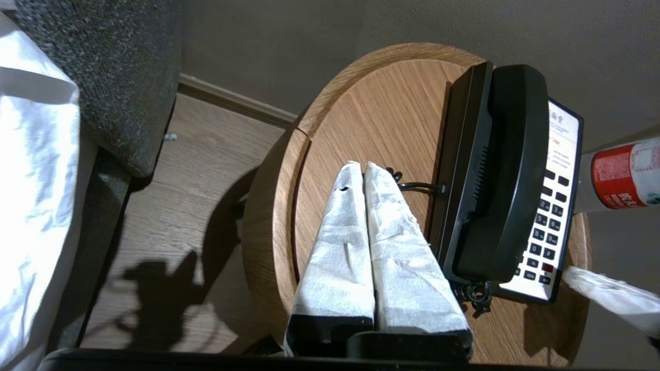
### Depth reading at the point at [505, 115]? Measure in centimeters.
Approximately 29.4 cm

### Kindly provide the distance between the point at [14, 191] and the point at [644, 106]. Measure in centimeters.
Approximately 84.8 cm

### How far off is the point at [397, 146] from the point at [38, 169]? Measure in centimeters.
Approximately 27.7 cm

### Which is closer: the point at [316, 140], the point at [38, 169]?
The point at [38, 169]

